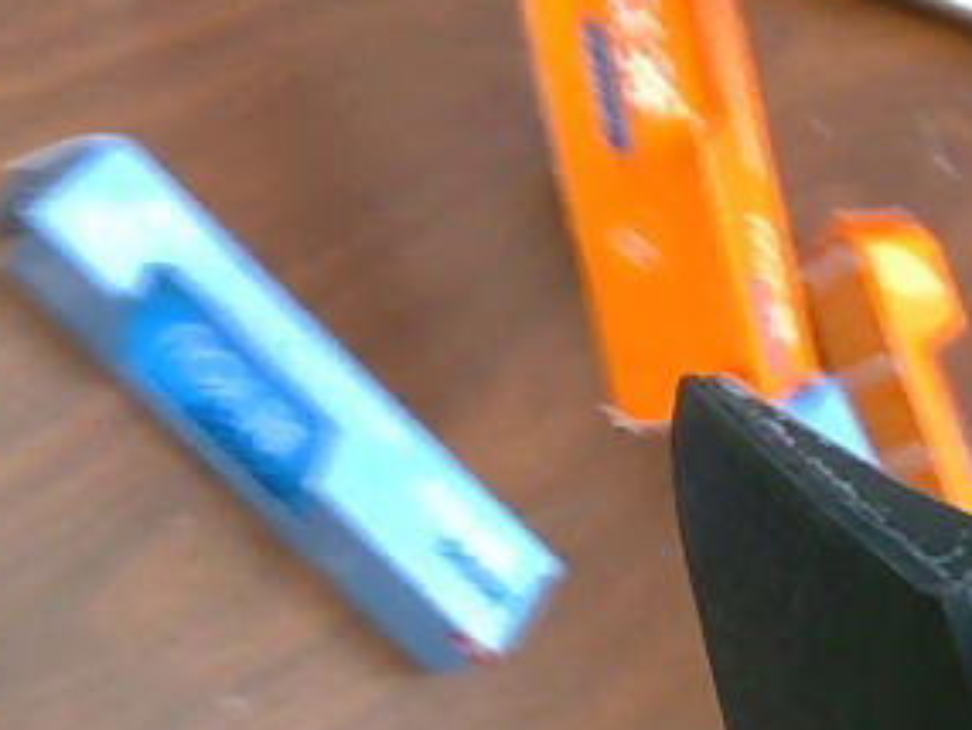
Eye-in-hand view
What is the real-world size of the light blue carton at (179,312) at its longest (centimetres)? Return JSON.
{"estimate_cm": 17.1}
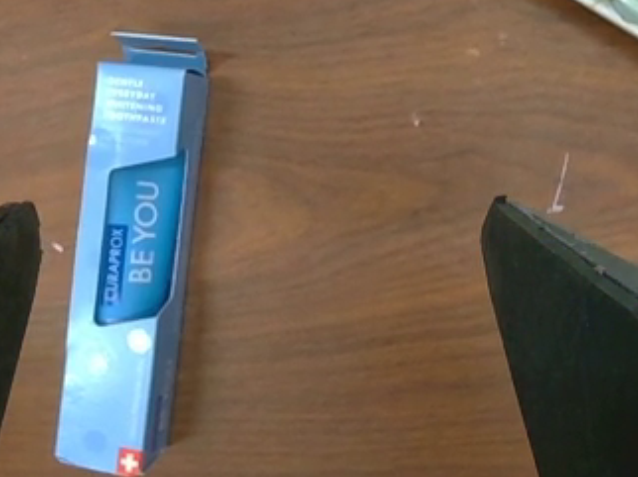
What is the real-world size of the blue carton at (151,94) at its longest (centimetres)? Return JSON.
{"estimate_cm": 17.2}
